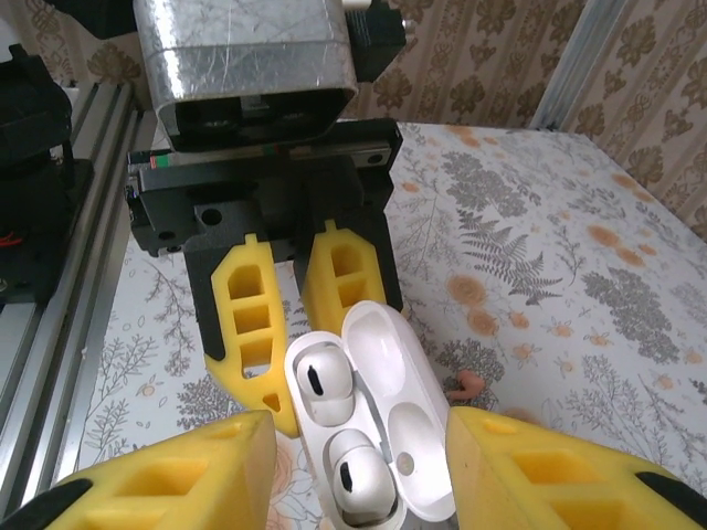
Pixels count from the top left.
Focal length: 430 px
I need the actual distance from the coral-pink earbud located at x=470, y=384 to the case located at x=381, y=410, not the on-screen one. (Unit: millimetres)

roughly 246 mm

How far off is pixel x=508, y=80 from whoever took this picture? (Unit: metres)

roughly 0.765 m

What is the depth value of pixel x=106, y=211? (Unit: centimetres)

roughly 43.6 cm

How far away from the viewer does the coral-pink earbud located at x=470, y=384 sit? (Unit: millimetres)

roughly 342 mm

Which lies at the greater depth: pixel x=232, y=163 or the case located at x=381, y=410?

pixel x=232, y=163

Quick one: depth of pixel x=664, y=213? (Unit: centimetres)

roughly 61.1 cm

